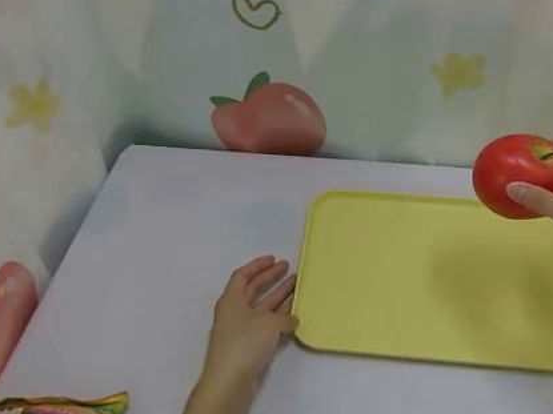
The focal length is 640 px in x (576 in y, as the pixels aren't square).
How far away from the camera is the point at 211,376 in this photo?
0.560 m

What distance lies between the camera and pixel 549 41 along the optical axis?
632mm

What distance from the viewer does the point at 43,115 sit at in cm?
70.4

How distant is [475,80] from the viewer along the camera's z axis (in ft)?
2.252

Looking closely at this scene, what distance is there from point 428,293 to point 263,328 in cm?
18.1

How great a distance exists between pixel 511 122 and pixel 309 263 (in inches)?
11.74

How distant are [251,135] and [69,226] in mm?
254

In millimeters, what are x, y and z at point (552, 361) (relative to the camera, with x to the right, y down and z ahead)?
(261, 160, 617)

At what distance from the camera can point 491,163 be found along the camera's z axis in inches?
20.92

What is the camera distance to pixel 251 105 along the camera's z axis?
0.811 meters

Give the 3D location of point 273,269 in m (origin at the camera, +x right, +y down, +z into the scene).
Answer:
(-0.002, 0.072, 0.701)

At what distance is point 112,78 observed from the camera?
0.810 metres

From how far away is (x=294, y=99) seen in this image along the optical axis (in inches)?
30.88

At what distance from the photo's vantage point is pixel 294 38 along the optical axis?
0.703 meters

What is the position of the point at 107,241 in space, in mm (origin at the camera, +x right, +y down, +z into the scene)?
(-201, 44, 795)
